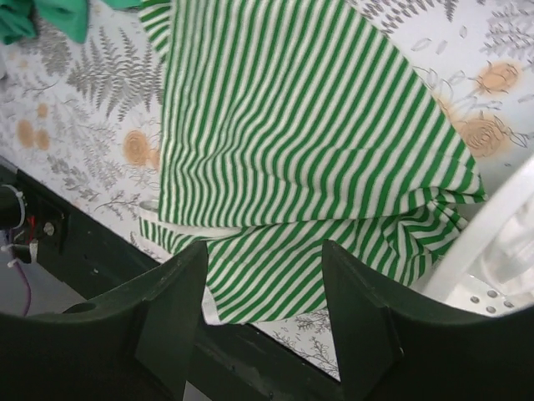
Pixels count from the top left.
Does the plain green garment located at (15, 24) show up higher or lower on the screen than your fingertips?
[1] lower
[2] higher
[2]
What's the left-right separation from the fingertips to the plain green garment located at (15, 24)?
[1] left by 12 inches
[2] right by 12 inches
[1]
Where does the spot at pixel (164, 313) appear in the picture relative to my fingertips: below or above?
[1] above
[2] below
[2]
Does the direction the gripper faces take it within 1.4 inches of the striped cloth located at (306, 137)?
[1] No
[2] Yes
[1]
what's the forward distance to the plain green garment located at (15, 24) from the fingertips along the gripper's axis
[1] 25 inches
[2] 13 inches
[2]
